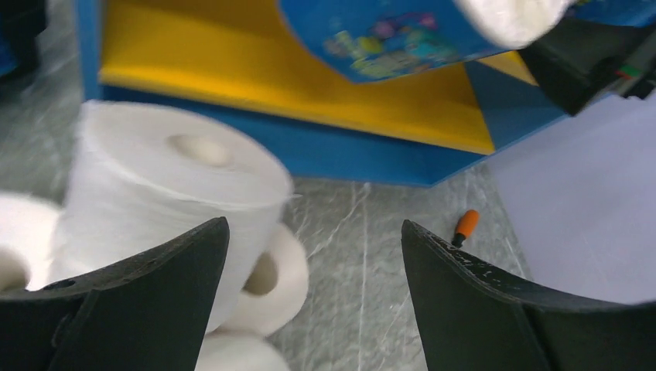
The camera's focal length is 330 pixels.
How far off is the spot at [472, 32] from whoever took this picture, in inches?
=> 5.3 inches
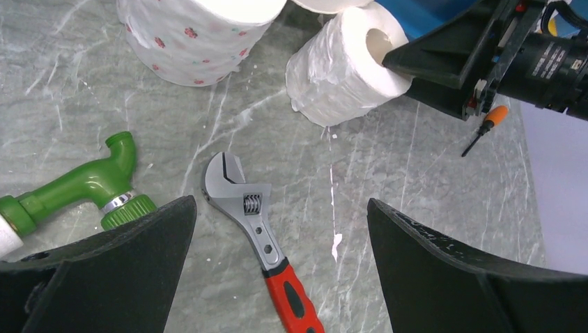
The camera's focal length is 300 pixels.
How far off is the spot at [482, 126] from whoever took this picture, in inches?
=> 23.2 inches
